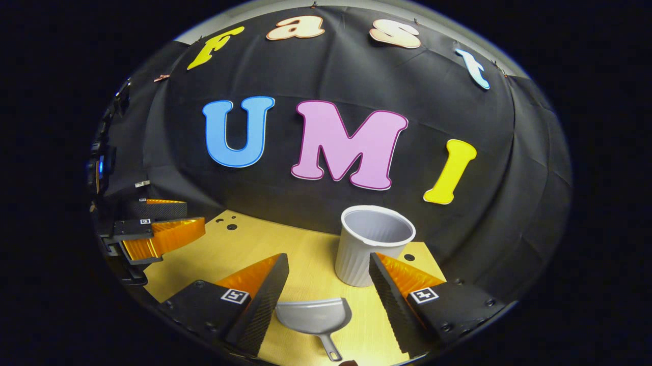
Report the depth value at the surface at (x=347, y=190).
Answer:
52.4 centimetres
Would you say the surface at (x=308, y=103) or the surface at (x=301, y=196) is farther from the camera?
Answer:
The surface at (x=301, y=196)
From where this photo was taken, how far away is the surface at (x=207, y=244)?
Answer:
45.8 centimetres
i need the depth for the surface at (x=408, y=179)
Answer:
47.5 centimetres
